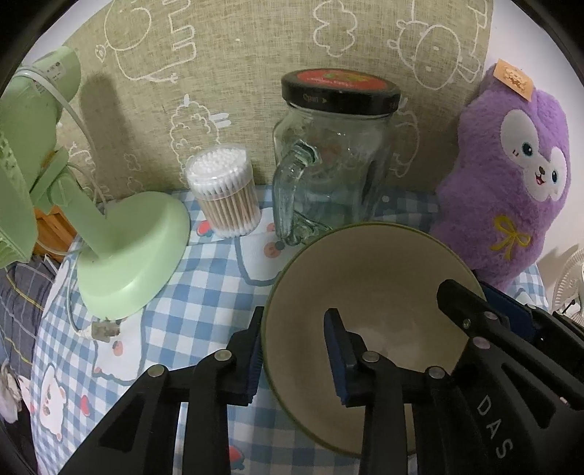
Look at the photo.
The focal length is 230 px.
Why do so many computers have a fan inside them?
The fan moves air through the computer to keep its parts from overheating.
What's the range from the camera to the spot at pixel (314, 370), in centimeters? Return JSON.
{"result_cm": 11.2}
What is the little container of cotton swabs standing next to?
A glass jar with a handle
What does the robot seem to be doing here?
Handling a round beige bowl
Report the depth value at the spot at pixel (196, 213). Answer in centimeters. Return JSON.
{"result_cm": 23.2}
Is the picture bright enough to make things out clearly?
Yes, it's well lit
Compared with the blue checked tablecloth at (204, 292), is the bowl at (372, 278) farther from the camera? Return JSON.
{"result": false}
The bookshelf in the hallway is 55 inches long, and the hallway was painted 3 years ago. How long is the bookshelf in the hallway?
The bookshelf is 55 inches long.
